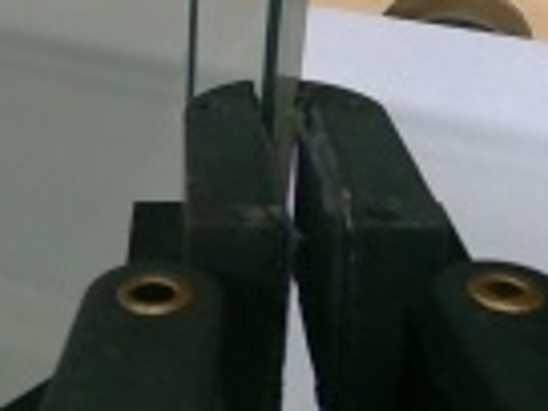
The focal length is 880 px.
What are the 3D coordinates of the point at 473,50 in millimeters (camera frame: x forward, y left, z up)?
(254, -57, 45)

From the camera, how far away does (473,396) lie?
65 millimetres

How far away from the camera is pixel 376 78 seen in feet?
0.829

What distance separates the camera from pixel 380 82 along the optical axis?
0.827 feet

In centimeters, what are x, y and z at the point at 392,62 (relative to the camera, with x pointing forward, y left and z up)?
(25.6, -3.4, 4.2)

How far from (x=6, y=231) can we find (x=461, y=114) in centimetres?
14.2

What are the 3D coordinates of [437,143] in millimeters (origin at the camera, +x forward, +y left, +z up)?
(241, -44, 17)

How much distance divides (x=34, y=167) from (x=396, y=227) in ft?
0.242

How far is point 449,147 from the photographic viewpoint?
0.240 meters

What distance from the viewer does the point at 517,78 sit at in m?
0.248

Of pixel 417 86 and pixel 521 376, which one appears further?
pixel 417 86

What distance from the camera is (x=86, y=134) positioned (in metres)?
0.123

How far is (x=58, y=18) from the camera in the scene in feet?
0.370

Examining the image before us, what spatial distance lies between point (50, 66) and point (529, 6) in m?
0.216

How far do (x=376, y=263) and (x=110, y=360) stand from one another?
0.086 feet

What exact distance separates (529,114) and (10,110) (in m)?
0.158

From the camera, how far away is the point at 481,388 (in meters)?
0.064

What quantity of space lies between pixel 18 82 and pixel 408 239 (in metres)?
0.071

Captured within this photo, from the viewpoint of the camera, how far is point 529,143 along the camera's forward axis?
9.35 inches
